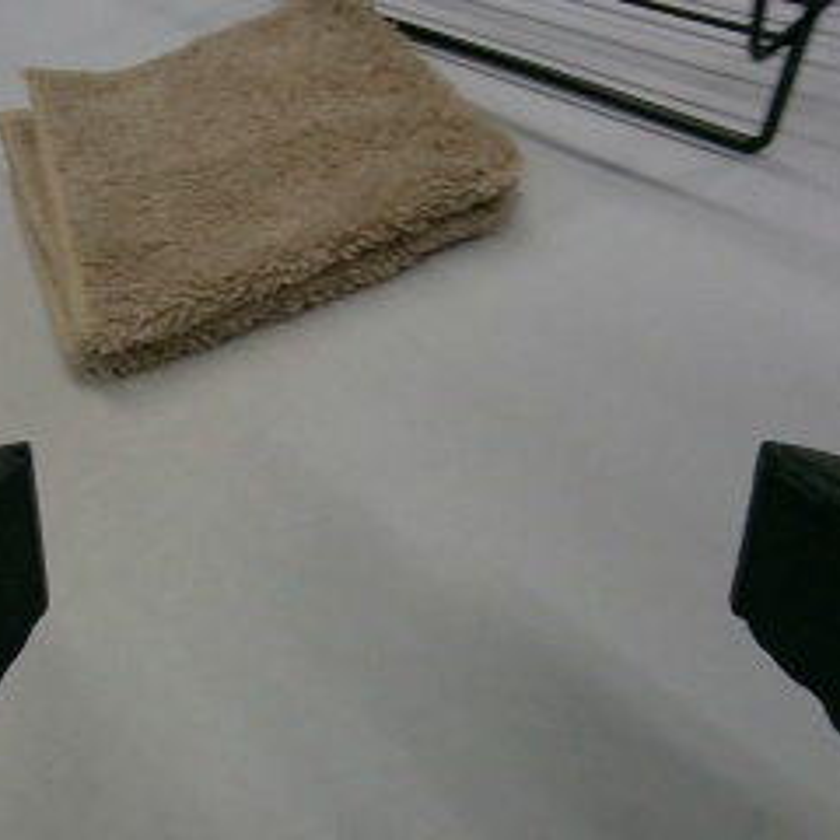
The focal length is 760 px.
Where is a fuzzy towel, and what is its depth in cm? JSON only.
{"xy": [243, 173], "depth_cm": 21.1}
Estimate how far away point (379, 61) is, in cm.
23.4
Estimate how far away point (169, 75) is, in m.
0.25
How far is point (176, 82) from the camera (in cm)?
24.8
